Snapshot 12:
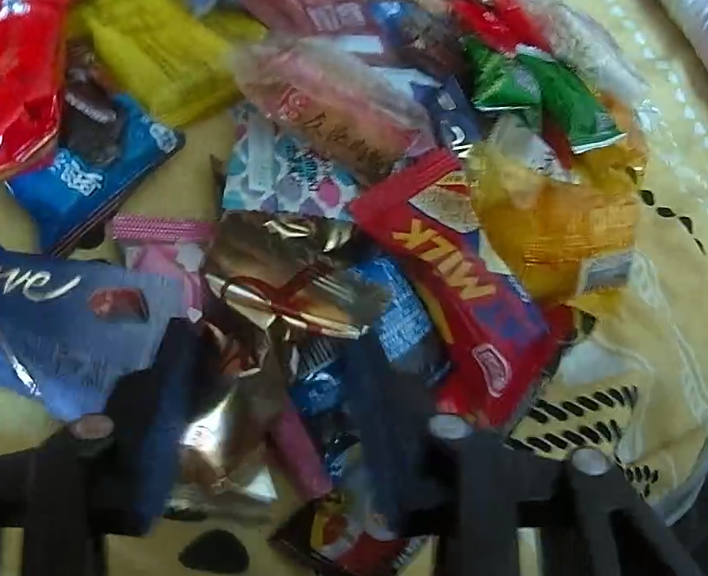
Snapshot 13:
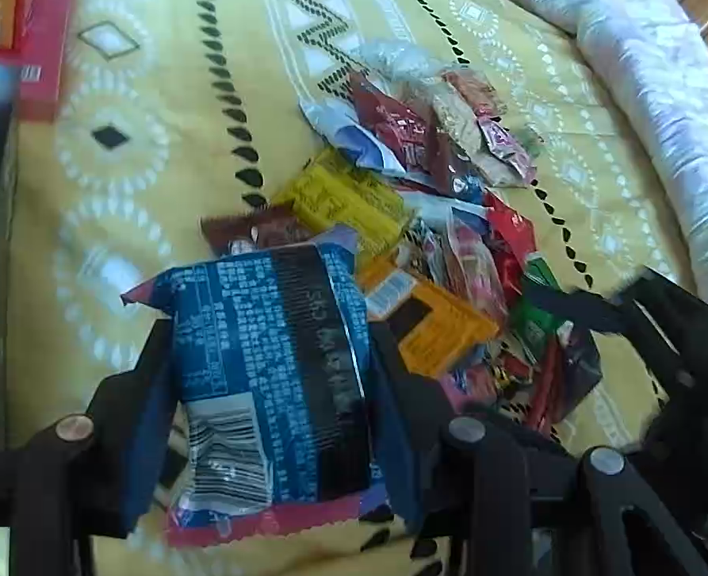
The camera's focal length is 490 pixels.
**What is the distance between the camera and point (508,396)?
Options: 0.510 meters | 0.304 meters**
0.304 meters

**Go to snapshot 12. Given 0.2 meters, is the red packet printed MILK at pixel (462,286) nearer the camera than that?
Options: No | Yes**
Yes

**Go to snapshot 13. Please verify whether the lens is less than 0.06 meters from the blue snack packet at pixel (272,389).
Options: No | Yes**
No

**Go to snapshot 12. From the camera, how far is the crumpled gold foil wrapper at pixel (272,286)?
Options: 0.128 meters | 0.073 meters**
0.128 meters

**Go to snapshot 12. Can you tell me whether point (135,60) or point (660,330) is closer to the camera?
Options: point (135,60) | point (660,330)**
point (135,60)

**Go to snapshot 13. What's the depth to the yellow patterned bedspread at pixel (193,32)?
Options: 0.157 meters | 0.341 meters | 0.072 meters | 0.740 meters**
0.341 meters

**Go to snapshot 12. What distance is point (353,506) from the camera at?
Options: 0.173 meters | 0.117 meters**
0.117 meters

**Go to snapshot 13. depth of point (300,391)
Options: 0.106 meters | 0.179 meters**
0.106 meters

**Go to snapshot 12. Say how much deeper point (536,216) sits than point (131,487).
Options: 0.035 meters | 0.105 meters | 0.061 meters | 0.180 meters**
0.105 meters

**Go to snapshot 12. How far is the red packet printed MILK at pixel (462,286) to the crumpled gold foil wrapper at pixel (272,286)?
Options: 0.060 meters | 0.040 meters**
0.060 meters

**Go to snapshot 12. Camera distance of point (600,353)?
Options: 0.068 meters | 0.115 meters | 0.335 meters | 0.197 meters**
0.197 meters

